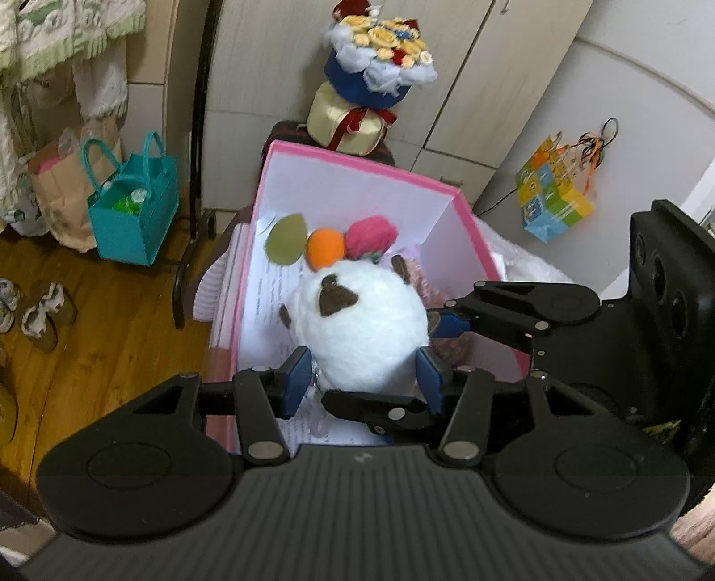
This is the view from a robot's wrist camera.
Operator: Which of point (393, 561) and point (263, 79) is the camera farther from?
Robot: point (263, 79)
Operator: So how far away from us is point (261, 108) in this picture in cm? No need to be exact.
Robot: 85
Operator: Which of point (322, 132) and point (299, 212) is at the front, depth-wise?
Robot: point (299, 212)
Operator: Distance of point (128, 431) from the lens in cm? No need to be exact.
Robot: 5
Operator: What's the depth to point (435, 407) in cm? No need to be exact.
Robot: 11
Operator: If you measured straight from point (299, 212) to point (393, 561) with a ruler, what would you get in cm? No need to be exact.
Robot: 34
